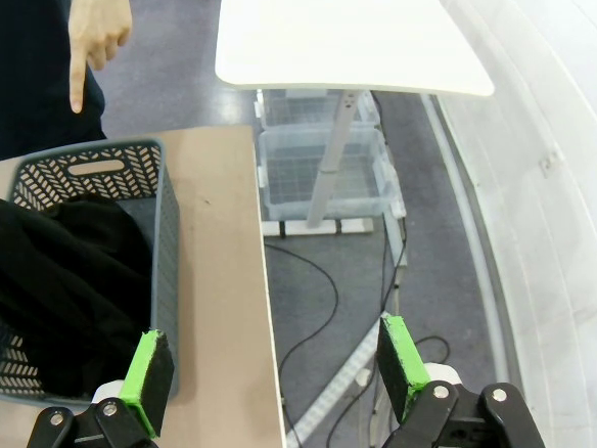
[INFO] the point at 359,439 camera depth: 45 in
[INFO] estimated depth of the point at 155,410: 4 in
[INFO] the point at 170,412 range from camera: 15 in
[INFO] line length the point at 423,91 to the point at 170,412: 28 in
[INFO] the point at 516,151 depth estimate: 49 in
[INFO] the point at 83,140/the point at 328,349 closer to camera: The point at 83,140
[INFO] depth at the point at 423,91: 27 in
